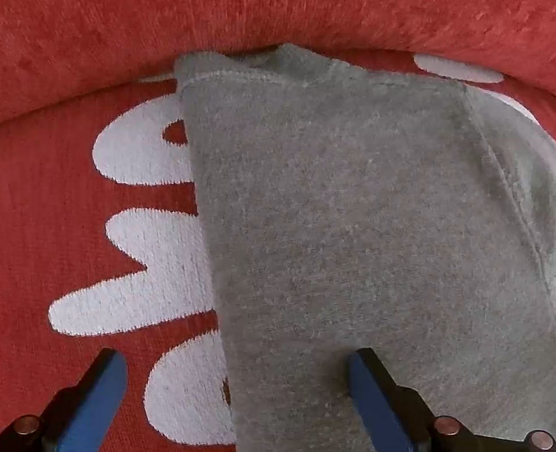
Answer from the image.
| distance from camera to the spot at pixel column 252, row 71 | 7.3 inches. |
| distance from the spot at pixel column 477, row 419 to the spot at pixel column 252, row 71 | 8.3 inches. |
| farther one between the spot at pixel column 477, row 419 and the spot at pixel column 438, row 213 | The spot at pixel column 438, row 213. |
